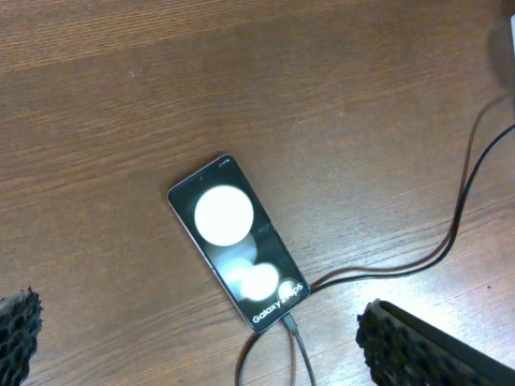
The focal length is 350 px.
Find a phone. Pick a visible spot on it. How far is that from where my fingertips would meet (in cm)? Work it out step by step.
Where the fingertips would meet: at (204, 317), depth ≈ 9.5 cm
Phone: at (212, 198), depth ≈ 31.5 cm
Ahead = object depth − fingertip depth = 31.5 − 9.5 = 22.0 cm
Right of the fingertips ≈ 0.6 cm
Down from the fingertips ≈ -2.9 cm
Total distance = √(ahead² + right² + down²) = √(22.0² + 0.6² + (-2.9)²) = 22.2 cm
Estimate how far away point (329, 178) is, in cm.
35.1
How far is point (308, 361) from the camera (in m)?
0.362
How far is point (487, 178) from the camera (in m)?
0.402
